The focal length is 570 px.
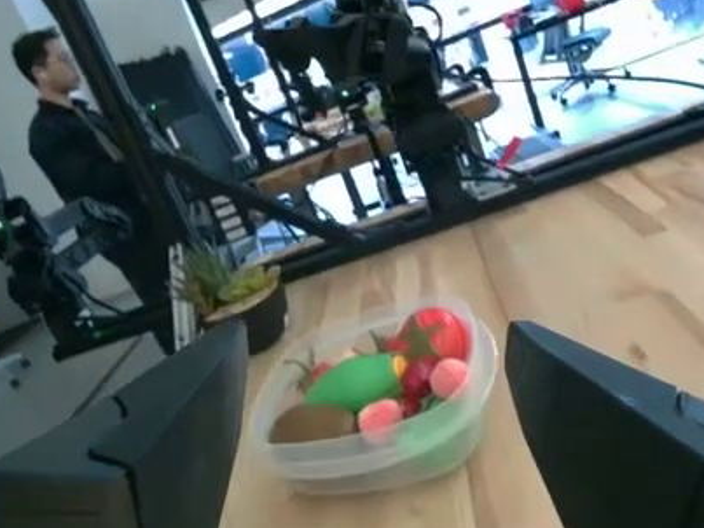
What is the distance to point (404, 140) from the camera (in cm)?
70.2

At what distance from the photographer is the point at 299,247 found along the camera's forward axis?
0.844 m

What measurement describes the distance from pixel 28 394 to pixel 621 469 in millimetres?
3524

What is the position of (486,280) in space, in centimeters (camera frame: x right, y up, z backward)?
(13.3, -1.6, -56.8)

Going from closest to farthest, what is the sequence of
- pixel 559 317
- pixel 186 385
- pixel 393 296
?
pixel 186 385
pixel 559 317
pixel 393 296

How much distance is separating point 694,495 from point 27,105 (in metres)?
4.372

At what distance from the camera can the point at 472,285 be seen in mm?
566

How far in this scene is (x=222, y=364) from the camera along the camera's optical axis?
0.086 metres

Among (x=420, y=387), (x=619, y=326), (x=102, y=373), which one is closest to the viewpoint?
(x=420, y=387)

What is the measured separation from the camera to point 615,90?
150.45 inches

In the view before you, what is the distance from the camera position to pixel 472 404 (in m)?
0.336

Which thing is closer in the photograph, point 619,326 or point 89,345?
point 619,326

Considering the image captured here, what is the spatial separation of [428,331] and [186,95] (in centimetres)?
328.2

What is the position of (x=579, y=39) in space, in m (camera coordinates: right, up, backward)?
(1.592, 1.575, -3.963)

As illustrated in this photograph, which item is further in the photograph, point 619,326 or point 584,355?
point 619,326

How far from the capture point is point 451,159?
0.732m

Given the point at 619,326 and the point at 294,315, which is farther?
the point at 294,315

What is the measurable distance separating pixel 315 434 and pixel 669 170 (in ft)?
1.691

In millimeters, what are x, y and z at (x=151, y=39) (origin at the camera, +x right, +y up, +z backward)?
(-1258, 1405, -3480)

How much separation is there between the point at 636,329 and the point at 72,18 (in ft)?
2.251

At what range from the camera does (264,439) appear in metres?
0.371

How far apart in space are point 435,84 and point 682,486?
65.5 centimetres

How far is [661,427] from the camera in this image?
6.7 cm
